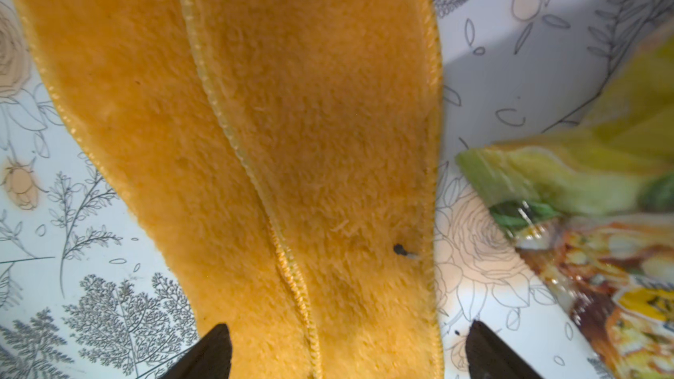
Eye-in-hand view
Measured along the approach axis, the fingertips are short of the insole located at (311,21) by 39mm.
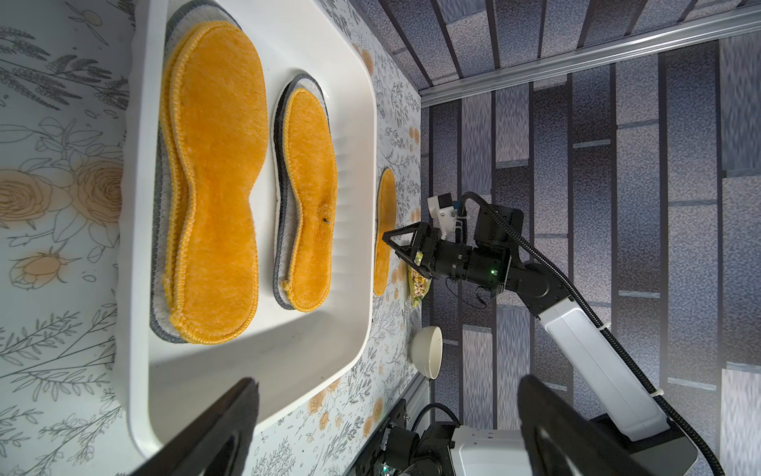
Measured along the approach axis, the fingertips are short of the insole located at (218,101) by 163mm.
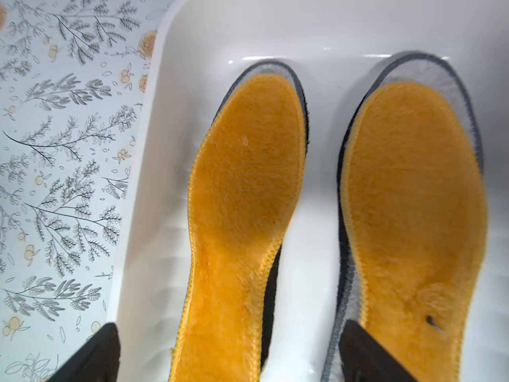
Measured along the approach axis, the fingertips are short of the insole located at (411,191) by 84mm.
